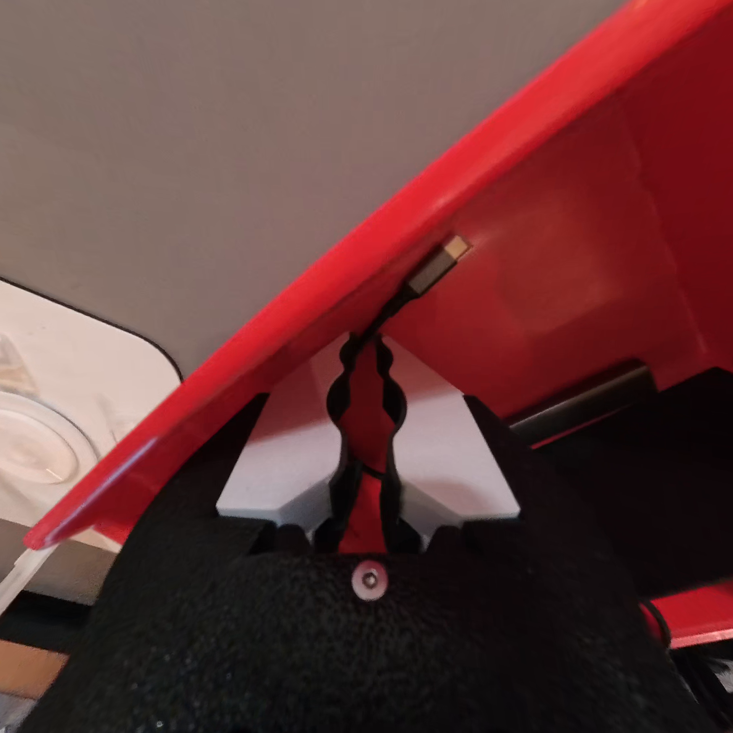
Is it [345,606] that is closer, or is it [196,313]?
[345,606]

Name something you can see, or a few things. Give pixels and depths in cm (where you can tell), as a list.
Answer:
- dark grey bar (583, 400): 15.6 cm
- thin black usb-c cable (390, 309)
- red bin (555, 198): 12.1 cm

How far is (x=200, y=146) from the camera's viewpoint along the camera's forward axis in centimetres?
12.1

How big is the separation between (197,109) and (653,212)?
0.588 feet

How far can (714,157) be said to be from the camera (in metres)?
0.091

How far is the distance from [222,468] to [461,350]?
120 mm

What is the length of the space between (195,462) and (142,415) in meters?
0.147

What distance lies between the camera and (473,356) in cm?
15.6

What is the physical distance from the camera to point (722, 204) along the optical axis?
9.8 centimetres

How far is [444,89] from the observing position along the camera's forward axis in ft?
0.353

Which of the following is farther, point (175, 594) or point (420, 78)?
point (420, 78)

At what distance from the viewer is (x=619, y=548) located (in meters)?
0.119

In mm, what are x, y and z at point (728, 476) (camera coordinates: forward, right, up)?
(112, 132, -40)

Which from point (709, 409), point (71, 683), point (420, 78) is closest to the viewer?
point (71, 683)

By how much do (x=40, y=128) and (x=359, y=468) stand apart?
210 mm

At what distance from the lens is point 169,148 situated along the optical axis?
0.398 ft

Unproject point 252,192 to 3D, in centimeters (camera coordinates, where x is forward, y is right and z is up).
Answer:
(12.7, -4.7, 7.2)

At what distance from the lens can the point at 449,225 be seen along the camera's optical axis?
0.415 ft
